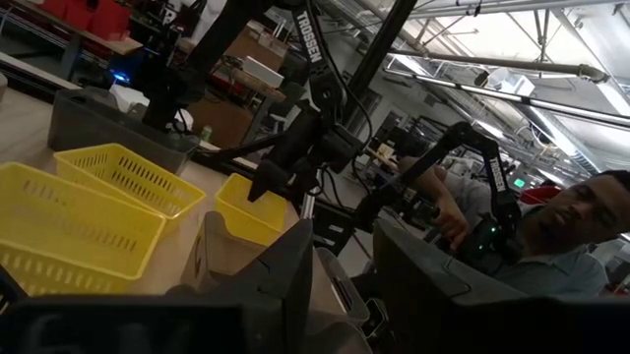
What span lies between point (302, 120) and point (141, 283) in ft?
1.20

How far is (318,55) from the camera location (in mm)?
568

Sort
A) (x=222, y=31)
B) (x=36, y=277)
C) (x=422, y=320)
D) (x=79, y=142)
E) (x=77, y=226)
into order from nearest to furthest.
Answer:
(x=422, y=320)
(x=36, y=277)
(x=77, y=226)
(x=79, y=142)
(x=222, y=31)

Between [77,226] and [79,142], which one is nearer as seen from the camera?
[77,226]

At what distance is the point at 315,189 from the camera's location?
66.1cm

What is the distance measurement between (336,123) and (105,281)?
1.366ft

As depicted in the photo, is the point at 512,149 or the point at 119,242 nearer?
the point at 119,242

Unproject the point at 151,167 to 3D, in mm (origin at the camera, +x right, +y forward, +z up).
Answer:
(-247, 471, 19)

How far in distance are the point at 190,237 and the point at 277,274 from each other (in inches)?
17.13

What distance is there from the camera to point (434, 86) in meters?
4.62

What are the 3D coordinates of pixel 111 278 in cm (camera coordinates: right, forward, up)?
(-16.8, 25.7, -8.0)

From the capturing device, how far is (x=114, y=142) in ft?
1.55

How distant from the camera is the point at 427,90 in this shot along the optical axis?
465.3 centimetres

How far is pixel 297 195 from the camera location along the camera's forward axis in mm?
787

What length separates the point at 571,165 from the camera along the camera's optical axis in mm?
4344

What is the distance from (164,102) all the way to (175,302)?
0.67m

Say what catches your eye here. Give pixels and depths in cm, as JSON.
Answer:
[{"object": "person", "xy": [581, 226], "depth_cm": 56.2}]

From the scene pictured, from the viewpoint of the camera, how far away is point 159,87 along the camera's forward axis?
2.026 feet
